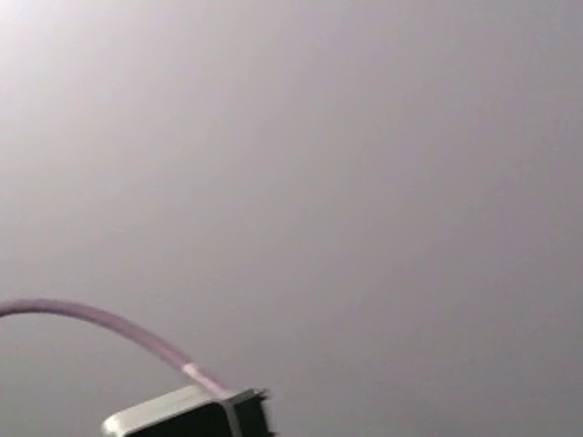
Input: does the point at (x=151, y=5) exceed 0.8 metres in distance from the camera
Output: No
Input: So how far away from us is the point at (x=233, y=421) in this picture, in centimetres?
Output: 25.0 centimetres from the camera.
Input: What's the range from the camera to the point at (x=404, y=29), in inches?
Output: I'd say 27.1 inches.
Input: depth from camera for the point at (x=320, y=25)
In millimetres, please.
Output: The point at (x=320, y=25) sits about 674 millimetres away.
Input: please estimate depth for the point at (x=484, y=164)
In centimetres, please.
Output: Around 72.5 centimetres.
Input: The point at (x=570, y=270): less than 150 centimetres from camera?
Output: Yes
